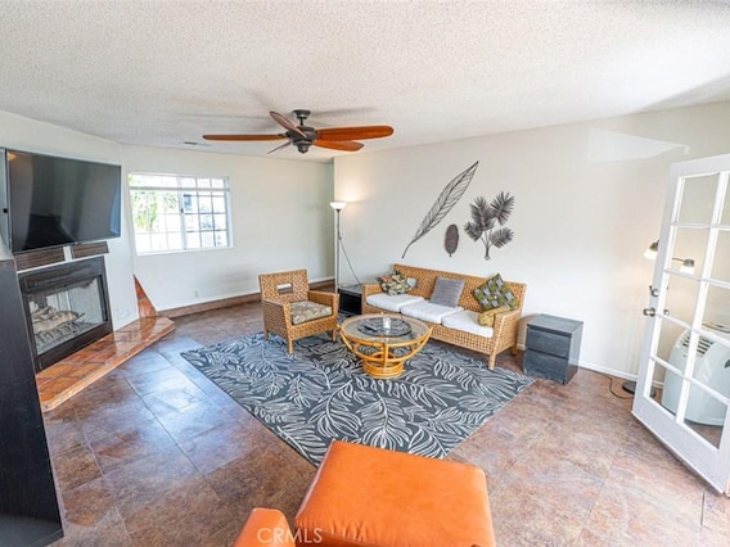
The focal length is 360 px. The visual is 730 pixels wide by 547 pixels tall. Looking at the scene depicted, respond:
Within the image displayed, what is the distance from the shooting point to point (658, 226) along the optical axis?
11.2 ft

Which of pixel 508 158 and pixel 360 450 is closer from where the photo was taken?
pixel 360 450

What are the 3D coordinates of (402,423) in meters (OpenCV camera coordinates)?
(0.29, 1.20, 2.85)

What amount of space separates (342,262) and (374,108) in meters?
3.83

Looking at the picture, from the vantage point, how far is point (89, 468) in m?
2.28

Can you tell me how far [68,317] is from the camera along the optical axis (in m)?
3.85

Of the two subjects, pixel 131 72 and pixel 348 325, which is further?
pixel 348 325

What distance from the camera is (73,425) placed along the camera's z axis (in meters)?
2.71

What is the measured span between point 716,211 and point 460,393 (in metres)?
2.27

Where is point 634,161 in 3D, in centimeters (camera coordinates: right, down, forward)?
(254, -107, 348)

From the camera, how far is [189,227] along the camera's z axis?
5.66 m

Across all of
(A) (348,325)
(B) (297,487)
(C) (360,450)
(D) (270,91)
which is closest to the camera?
(C) (360,450)

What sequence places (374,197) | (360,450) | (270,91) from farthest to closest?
(374,197)
(270,91)
(360,450)

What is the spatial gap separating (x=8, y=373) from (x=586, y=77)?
3.71 m

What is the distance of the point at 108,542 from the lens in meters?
1.78

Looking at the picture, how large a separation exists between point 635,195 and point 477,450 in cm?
284

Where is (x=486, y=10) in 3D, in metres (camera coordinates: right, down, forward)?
(0.53, -1.15, 1.58)

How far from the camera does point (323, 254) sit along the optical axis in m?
7.56

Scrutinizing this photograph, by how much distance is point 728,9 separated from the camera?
161cm

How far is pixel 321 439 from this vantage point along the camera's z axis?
262 cm

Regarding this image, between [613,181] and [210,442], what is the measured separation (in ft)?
14.2

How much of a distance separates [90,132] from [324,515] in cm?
476

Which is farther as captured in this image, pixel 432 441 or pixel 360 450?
pixel 432 441
